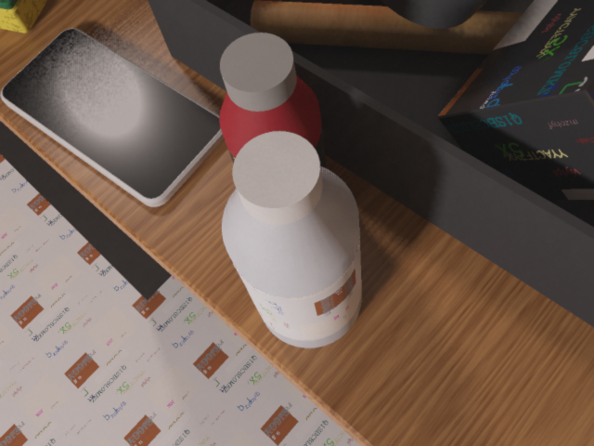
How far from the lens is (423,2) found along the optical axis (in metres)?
0.320

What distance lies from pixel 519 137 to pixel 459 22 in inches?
3.30

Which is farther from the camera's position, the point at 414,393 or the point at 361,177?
the point at 361,177

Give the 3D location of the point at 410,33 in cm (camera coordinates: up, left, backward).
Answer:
(11.2, -6.7, -37.8)

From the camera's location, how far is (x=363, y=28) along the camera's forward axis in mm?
382

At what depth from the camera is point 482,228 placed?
0.316 meters

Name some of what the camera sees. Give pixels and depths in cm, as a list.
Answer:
- bottle (294, 240): 23.0 cm

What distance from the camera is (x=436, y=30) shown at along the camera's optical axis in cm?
37.5

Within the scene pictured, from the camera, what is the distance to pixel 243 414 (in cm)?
118.6

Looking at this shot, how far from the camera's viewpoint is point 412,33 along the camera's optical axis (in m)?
0.378

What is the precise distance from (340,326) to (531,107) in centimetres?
13.3

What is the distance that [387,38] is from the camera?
383mm

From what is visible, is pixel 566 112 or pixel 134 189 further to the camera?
pixel 134 189

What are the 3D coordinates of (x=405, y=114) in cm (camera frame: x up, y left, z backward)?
(6.4, -6.4, -37.9)

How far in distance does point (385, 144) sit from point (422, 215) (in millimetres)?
55

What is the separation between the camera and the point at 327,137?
13.98 inches

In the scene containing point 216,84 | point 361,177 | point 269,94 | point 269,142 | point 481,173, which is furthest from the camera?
point 216,84

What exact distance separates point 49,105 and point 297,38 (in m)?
0.161
